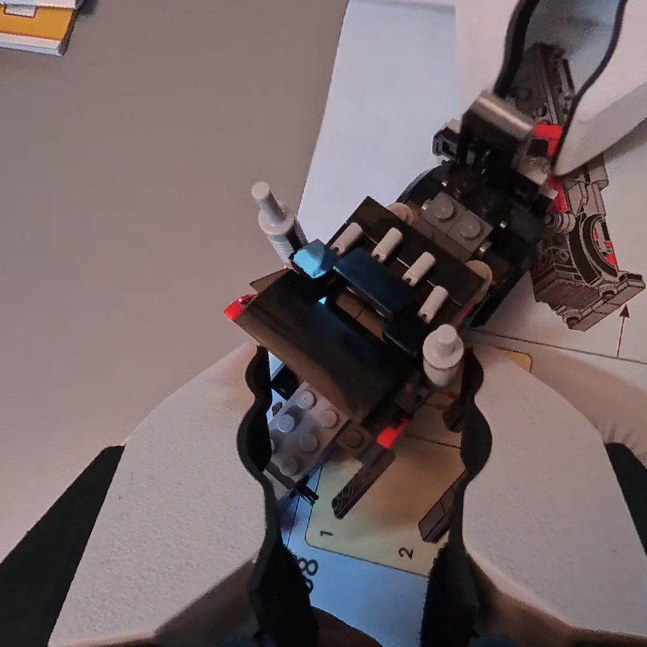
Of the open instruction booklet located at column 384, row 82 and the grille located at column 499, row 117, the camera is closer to the grille.
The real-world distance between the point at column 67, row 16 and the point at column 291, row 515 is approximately 0.190m.
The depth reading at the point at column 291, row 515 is 0.140m.
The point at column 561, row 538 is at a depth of 0.066m.
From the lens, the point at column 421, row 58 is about 0.171m away.
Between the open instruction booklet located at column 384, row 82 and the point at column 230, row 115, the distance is 0.052m.
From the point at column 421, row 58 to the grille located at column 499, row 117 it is 0.063m.
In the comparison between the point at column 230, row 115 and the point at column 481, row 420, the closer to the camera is the point at column 481, row 420.
